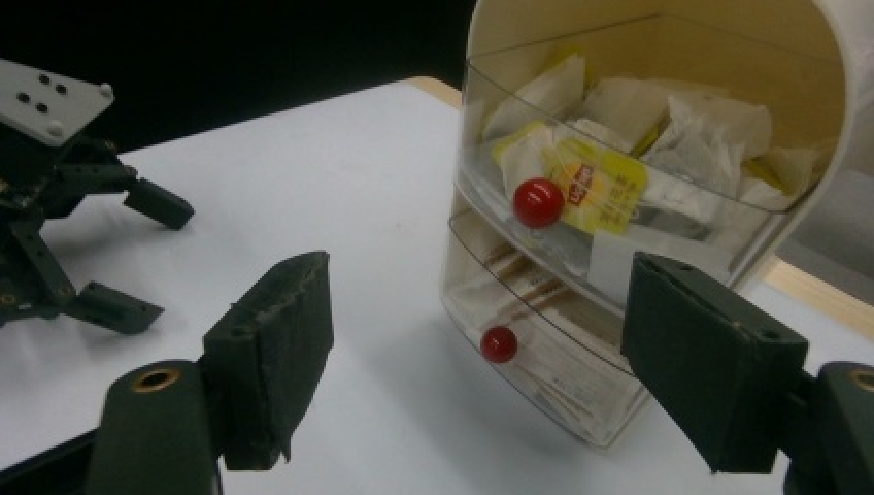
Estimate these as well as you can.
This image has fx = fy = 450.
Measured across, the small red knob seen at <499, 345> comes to 1.6 centimetres.
